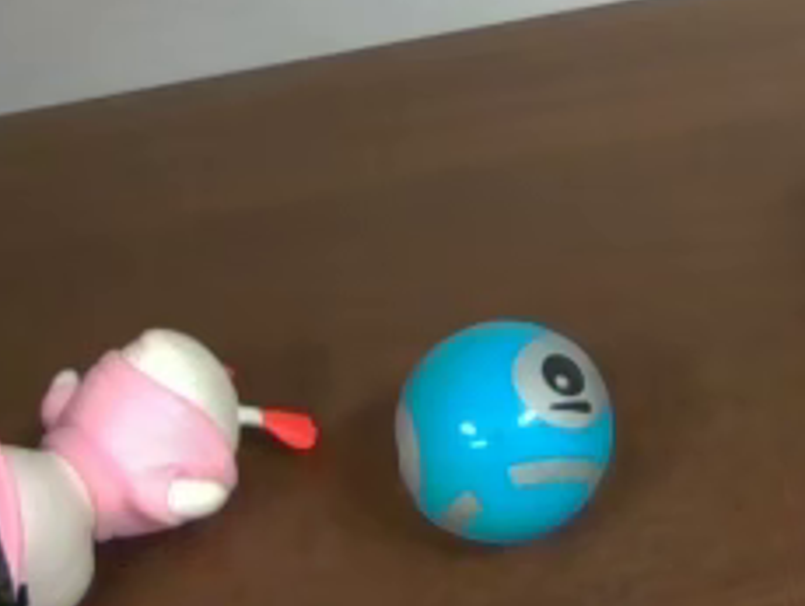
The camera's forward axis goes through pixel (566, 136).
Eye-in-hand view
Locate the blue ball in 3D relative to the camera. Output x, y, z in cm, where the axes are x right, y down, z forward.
(-1.6, 7.0, 28.8)
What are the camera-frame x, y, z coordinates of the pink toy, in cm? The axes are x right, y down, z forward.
(-12.4, 9.5, 32.0)
